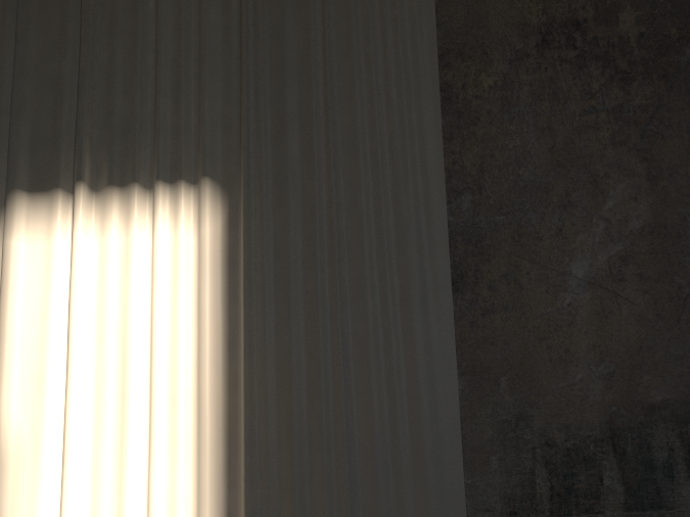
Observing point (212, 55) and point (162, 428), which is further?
point (212, 55)

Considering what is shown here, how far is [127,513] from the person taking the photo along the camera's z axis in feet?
21.7

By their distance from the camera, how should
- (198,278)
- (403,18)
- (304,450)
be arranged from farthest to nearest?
(403,18), (198,278), (304,450)

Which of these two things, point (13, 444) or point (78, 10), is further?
point (78, 10)

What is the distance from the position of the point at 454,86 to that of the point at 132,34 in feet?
9.09

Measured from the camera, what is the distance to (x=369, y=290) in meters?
6.94

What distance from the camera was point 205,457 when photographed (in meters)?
6.67

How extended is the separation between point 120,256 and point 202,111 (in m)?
1.37

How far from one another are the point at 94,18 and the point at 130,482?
13.0 ft

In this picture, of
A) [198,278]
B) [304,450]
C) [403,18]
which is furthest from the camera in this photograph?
[403,18]

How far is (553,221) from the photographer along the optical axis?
711cm

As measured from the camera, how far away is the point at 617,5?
25.1ft

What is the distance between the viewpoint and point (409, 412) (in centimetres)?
662

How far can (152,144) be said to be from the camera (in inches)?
303

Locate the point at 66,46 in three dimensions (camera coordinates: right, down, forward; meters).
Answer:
(-2.35, -1.78, 8.02)

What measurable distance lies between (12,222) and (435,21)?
3.87 metres

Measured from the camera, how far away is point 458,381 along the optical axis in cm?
680

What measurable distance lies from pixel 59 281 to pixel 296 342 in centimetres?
201

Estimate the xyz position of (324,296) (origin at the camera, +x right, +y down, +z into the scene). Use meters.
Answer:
(-0.16, 0.30, 6.98)

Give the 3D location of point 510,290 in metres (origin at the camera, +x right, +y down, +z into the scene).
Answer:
(1.30, 0.25, 6.97)

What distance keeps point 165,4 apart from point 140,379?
324cm

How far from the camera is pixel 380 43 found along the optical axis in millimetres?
7670

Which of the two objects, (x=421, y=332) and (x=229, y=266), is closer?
(x=421, y=332)
